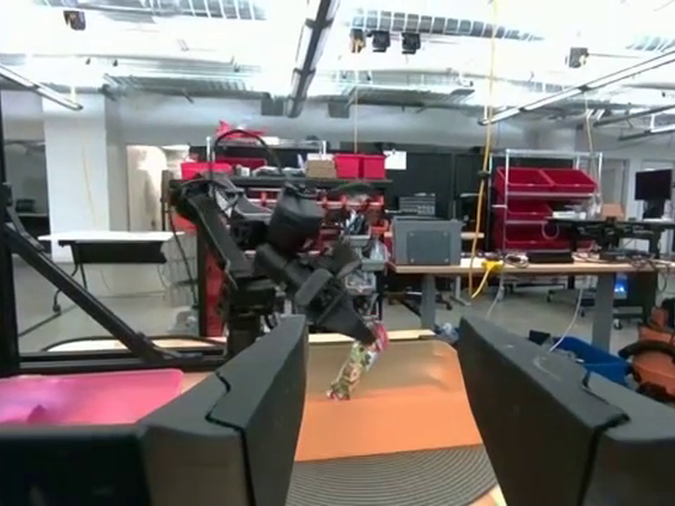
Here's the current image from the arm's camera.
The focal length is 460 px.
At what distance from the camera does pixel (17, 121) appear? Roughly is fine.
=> 4.7 m
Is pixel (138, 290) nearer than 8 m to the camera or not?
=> yes
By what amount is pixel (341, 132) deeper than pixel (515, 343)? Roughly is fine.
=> 5.2 m
